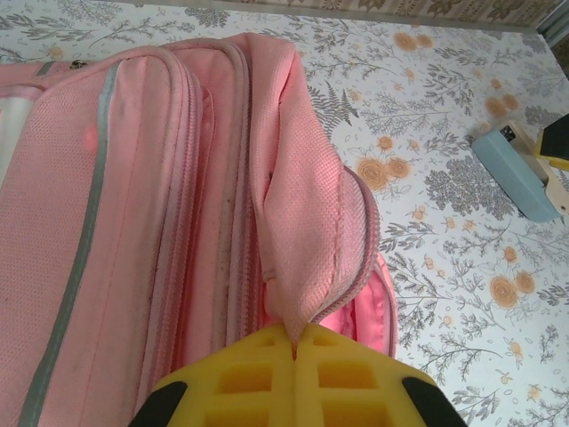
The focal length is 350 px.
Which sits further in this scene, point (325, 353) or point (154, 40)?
point (154, 40)

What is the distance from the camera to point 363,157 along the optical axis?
44.8 centimetres

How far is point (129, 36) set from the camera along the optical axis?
423mm

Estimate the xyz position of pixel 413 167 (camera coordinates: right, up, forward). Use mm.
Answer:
(170, 62, 465)

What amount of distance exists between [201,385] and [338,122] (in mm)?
432

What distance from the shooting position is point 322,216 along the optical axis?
101 millimetres

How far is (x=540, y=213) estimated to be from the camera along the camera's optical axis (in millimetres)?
467

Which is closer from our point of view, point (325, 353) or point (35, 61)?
point (325, 353)

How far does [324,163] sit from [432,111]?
1.558ft

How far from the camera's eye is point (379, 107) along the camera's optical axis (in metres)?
0.49

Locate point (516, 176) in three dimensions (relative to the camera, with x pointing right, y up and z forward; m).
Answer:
(0.314, 0.052, 0.472)

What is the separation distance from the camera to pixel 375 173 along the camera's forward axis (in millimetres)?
445

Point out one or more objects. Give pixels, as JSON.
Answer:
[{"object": "backpack", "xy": [133, 178]}]

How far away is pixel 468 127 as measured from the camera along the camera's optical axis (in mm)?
522

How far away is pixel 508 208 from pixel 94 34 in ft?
1.93

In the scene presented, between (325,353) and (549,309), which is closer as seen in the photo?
(325,353)

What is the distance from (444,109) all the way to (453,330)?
0.32 m

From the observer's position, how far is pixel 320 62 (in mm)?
491
